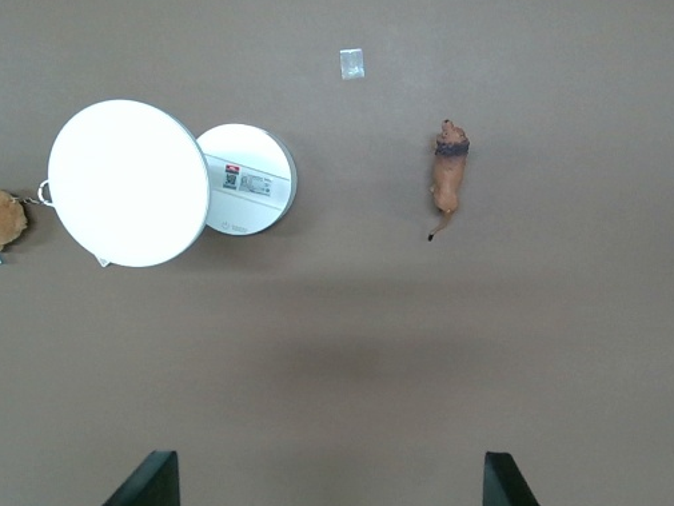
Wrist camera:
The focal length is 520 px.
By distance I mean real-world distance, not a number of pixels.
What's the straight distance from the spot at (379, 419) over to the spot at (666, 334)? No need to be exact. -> 0.35 m
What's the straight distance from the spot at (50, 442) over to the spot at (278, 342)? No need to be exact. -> 0.33 m
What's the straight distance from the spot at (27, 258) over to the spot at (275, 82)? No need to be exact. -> 0.36 m
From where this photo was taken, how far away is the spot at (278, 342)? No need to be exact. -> 0.62 m
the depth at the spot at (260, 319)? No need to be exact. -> 0.61 m
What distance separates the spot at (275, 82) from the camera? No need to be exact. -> 0.57 m
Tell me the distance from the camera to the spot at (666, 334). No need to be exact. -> 0.58 m
